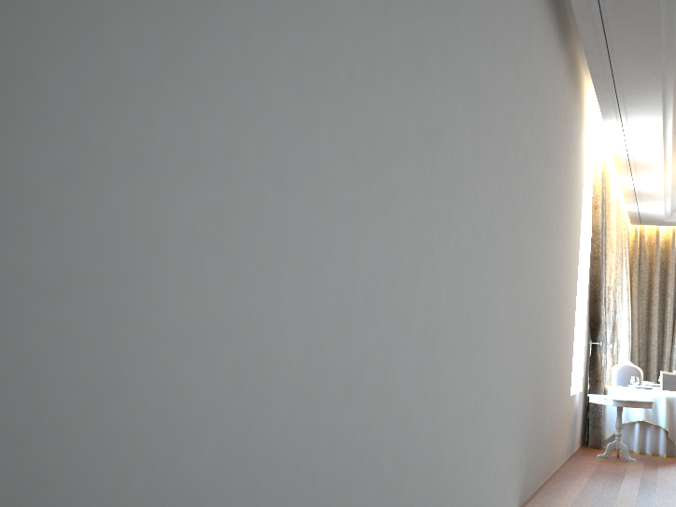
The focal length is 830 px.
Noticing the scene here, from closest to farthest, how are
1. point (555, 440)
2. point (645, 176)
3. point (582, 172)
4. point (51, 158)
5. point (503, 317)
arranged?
point (51, 158) < point (503, 317) < point (555, 440) < point (582, 172) < point (645, 176)

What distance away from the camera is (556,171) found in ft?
25.3

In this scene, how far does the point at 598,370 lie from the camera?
1148 cm

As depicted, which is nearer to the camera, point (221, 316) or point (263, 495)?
point (221, 316)

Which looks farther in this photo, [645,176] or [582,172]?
[645,176]

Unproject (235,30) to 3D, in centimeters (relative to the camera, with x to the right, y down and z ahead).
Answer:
(-26, -57, 212)

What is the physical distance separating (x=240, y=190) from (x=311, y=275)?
53 cm

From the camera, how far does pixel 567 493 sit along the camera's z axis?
295 inches

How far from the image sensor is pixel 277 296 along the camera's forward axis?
2.41 metres

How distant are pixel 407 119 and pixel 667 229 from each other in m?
15.2

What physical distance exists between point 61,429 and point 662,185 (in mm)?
12823

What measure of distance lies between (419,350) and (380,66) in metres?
1.35

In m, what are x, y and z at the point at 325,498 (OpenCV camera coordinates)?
(-0.04, 0.83, 2.83)

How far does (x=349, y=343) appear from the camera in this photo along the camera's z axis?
296 cm

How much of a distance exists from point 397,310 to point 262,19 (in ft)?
5.10

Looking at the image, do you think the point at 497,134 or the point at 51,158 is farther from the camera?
the point at 497,134

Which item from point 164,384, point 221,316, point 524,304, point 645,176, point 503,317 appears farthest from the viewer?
point 645,176

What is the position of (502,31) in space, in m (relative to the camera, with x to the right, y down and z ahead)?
(1.04, -1.40, 5.15)

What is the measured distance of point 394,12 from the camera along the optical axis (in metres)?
3.24

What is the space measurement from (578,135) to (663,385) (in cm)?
548

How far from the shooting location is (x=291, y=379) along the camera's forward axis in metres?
2.53

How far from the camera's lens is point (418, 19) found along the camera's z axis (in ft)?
11.6

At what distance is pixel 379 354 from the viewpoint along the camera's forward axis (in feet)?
10.7
